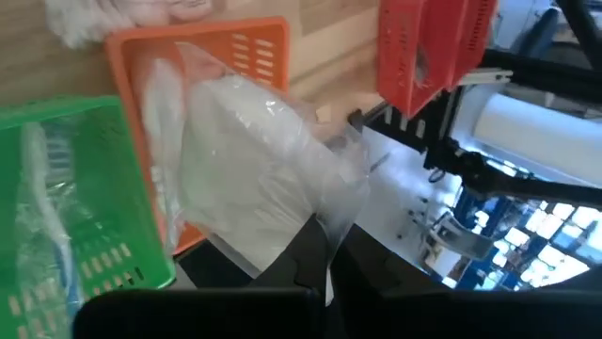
- I'd like to know which is nearer the camera: the orange tray seen at column 274, row 39 or point column 417, row 74.
- The orange tray seen at column 274, row 39
- From where the camera sits, does point column 320, row 42 lie nearer than the green tray seen at column 86, row 189?
- No
- how far away is point column 416, row 201 from point column 417, row 74
- Around 3.632 m
- Camera-wise, point column 287, row 194 or point column 416, row 201, which is closer?
- Point column 287, row 194
